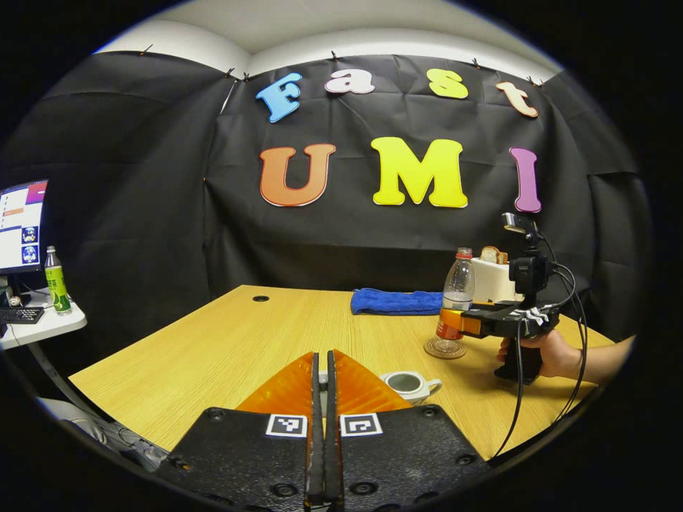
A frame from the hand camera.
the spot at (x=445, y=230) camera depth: 73.1 cm
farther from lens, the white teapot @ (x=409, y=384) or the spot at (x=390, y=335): the spot at (x=390, y=335)
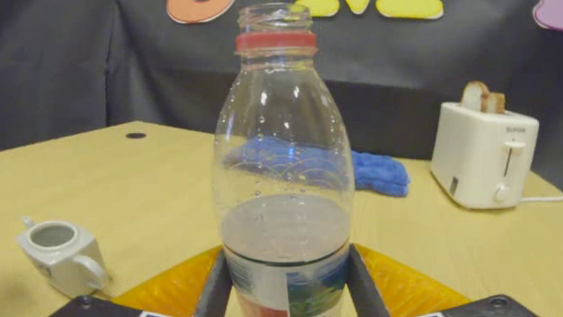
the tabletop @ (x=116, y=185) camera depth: 43.2 cm
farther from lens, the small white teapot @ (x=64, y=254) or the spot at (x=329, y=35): the spot at (x=329, y=35)
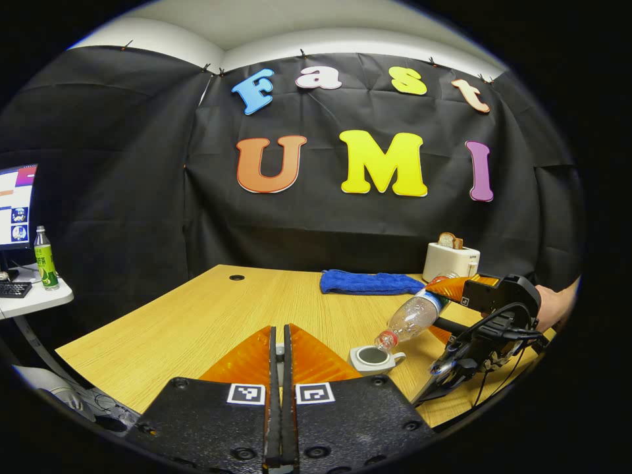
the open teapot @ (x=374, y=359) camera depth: 22.5 cm
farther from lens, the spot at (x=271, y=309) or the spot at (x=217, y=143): the spot at (x=217, y=143)
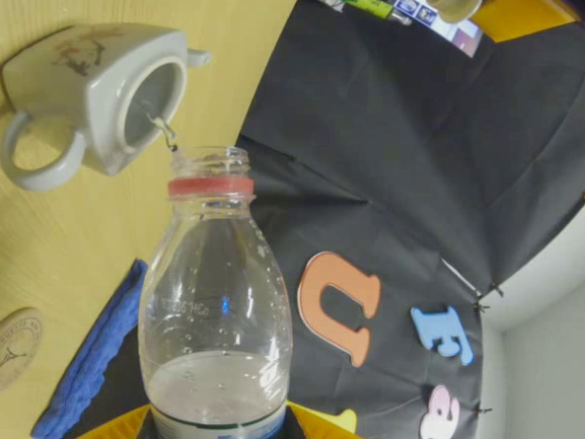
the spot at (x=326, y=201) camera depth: 119.0 cm
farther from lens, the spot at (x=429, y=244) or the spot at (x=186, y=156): the spot at (x=429, y=244)
